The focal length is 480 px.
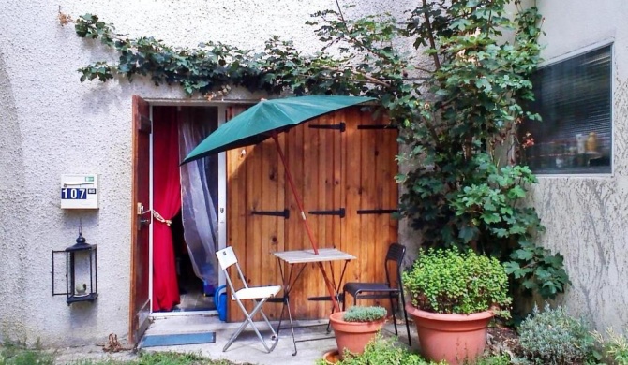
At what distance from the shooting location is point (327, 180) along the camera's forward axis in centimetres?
481

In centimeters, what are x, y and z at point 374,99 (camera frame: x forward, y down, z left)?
(420, -73, -53)

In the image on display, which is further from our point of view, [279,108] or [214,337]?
[214,337]

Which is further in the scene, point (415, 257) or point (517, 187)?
point (415, 257)

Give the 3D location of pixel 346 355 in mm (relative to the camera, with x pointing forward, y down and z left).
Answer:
(3590, 1297, -243)

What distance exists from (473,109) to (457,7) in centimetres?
88

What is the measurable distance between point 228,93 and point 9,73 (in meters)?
1.89

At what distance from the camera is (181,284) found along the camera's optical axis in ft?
18.5

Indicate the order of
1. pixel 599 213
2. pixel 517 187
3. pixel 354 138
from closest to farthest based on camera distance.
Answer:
pixel 599 213 → pixel 517 187 → pixel 354 138

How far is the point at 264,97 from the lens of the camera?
4648 mm

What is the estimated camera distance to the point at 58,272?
4.23 metres

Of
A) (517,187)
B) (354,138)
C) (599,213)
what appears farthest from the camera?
(354,138)

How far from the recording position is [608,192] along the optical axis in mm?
3361

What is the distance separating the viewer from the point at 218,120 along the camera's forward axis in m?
4.90

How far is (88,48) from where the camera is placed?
14.1 ft

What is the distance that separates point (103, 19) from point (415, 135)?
3.06m

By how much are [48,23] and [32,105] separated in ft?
2.41

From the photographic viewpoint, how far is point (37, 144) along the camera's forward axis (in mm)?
4219

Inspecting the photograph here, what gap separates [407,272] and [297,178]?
147 cm

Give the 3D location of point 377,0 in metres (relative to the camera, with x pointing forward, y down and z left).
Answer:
(4.80, -1.83, -0.64)

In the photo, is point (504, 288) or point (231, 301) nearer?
point (504, 288)

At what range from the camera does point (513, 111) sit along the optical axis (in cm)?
428

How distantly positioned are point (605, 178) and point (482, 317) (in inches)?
52.4
